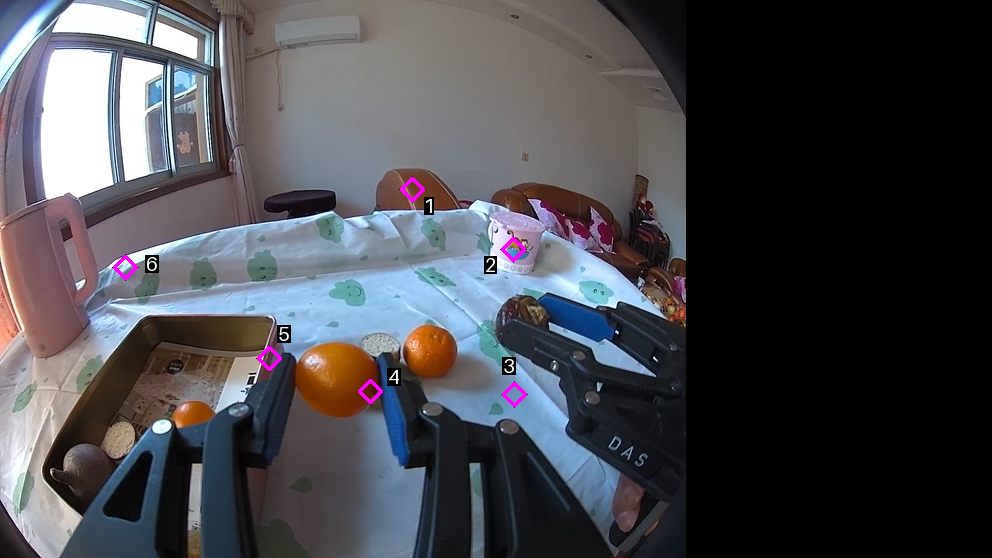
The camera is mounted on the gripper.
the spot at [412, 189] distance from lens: 126 centimeters
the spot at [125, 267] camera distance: 33 centimeters
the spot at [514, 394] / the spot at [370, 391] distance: 15 centimeters
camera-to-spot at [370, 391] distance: 11 centimeters
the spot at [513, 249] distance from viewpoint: 34 centimeters
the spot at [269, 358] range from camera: 17 centimeters
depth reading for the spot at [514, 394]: 17 centimeters
